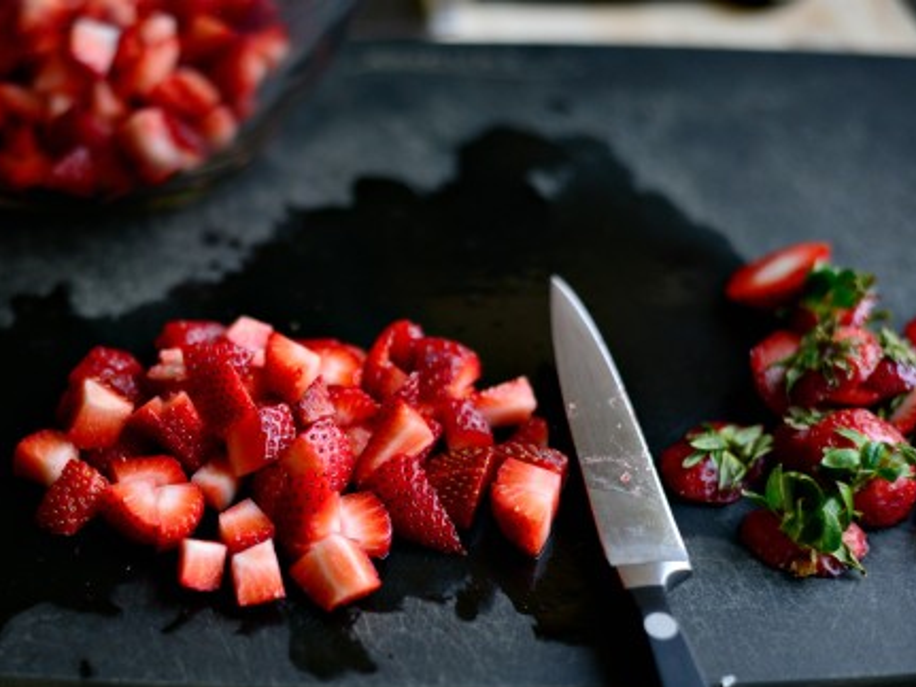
Q1. How wide is the strawberry hull with green leaf near (804, 526) where the fingers would close on it?
A1. 1.5 inches

Q2. Please tell me the depth of the pile of diced strawberries near (294, 454) as seen from the camera.
A2. 23.7 inches

Q3. how long is the pile of diced strawberries near (294, 454) actually, not in the image
A3. 6.4 inches

Q4. Give an estimate of the distance between the strawberry hull with green leaf near (804, 526) and the pile of diced strawberries near (294, 454).
A4. 5.9 inches

